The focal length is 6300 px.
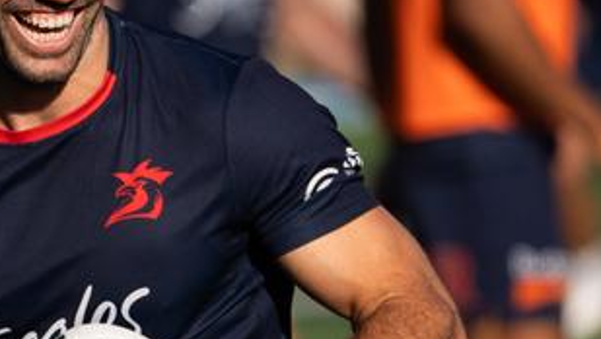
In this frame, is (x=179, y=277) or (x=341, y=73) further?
(x=341, y=73)

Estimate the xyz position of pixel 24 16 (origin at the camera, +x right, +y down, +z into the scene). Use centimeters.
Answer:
(-51, -28, 1163)

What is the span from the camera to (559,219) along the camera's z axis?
17.9m

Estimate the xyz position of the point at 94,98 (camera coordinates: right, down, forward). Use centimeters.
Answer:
(-39, -14, 1198)

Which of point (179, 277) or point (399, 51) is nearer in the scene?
point (179, 277)

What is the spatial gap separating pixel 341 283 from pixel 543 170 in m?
5.88

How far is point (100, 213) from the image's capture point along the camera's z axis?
11879 mm

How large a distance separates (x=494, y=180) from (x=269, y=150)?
5.67 meters

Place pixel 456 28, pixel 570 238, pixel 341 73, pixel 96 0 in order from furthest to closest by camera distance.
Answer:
1. pixel 570 238
2. pixel 341 73
3. pixel 456 28
4. pixel 96 0

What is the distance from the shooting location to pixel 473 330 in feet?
56.7

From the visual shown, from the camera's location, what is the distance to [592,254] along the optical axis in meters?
31.0

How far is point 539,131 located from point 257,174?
5814mm

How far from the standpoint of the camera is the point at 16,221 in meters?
11.9

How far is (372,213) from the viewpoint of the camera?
11.9 metres

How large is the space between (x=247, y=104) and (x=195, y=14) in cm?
937

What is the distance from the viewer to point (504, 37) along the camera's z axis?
55.4 ft

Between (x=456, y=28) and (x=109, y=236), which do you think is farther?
(x=456, y=28)

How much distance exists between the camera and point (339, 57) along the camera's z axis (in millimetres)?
21410

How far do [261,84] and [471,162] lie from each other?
5565 mm

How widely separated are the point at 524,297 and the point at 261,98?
542cm

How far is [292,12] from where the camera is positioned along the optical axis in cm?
2209

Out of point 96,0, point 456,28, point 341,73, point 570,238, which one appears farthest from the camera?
point 570,238

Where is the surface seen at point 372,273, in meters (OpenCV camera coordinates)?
(0.13, 0.19, 11.77)
